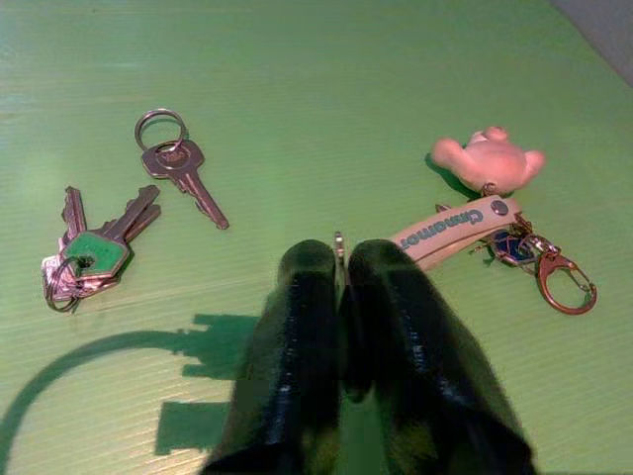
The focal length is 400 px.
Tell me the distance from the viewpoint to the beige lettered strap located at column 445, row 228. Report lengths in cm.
15.7

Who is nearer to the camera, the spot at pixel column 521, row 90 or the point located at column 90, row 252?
point located at column 90, row 252

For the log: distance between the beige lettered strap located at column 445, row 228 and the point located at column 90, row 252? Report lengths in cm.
13.6

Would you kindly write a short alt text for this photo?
A dark two-fingered gripper reaches over a green surface with several items scattered on it.

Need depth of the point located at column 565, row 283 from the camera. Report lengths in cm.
17.6

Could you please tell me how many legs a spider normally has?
A spider normally has eight legs.

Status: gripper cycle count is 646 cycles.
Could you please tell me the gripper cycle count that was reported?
646 cycles

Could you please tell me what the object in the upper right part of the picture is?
It is a pink, rounded figurine-like charm attached to a keychain.

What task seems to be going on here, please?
The gripper seems to be picking up or handling a small item above the table.

